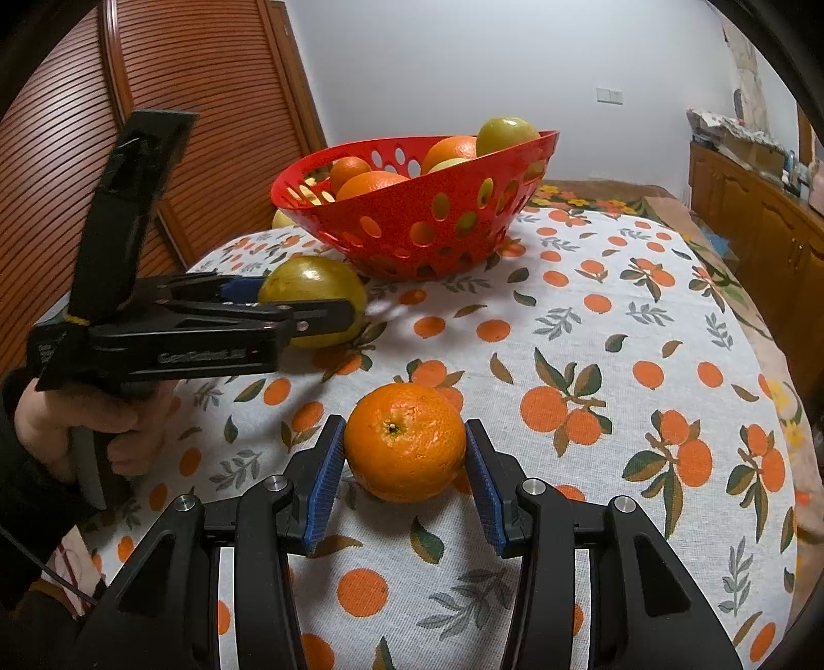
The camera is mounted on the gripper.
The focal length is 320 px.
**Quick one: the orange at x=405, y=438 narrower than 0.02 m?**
No.

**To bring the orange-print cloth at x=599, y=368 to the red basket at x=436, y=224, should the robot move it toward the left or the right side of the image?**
Left.

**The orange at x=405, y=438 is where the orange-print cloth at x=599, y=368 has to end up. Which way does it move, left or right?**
Left.

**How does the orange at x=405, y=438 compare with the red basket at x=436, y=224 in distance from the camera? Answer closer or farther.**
Closer.

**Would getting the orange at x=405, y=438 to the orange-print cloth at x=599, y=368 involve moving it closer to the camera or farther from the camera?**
Farther.

